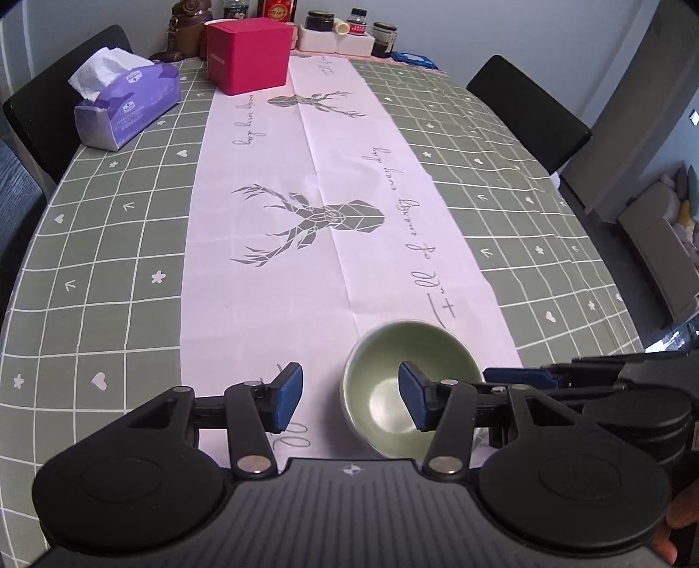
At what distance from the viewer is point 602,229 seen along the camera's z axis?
1993 mm

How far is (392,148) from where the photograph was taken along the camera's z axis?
1.461 ft

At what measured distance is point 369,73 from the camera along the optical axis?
63.0 centimetres

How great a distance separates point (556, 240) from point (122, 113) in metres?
0.650

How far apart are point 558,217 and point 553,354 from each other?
0.275 m

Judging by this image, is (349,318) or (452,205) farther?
(452,205)

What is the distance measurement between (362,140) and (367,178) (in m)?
0.094

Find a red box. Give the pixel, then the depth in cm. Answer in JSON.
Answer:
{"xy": [248, 54], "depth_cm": 41.5}

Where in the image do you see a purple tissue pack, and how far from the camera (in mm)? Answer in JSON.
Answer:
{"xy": [127, 102], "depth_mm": 312}

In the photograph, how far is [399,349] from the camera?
0.767 feet

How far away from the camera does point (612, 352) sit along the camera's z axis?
1.077 ft

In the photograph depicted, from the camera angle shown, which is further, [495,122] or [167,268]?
[495,122]

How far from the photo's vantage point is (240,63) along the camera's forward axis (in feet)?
1.372

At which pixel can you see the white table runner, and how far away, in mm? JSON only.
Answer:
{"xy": [305, 218], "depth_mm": 335}

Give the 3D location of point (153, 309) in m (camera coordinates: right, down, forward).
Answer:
(-0.169, 0.016, 0.243)

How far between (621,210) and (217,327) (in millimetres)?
2955

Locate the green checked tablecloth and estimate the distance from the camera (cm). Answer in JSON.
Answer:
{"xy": [109, 261], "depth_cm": 25.4}

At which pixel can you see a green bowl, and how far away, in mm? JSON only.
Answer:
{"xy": [380, 386], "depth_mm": 240}

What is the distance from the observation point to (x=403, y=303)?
299mm

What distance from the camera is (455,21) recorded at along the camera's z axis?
2.301 ft

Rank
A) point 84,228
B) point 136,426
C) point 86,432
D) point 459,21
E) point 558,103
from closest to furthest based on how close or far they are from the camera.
point 136,426, point 86,432, point 84,228, point 558,103, point 459,21

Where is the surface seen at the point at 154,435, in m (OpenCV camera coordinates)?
(-0.047, 0.034, 0.062)
